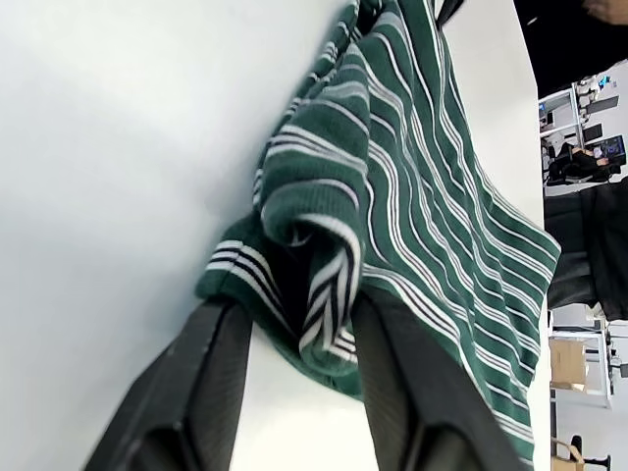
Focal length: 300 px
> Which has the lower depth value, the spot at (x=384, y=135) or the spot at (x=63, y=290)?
The spot at (x=63, y=290).
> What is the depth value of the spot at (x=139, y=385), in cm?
~6 cm.
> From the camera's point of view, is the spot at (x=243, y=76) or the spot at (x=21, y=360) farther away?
The spot at (x=243, y=76).
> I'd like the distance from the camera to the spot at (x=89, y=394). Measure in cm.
~8 cm.
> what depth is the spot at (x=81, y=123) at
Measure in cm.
~8 cm.
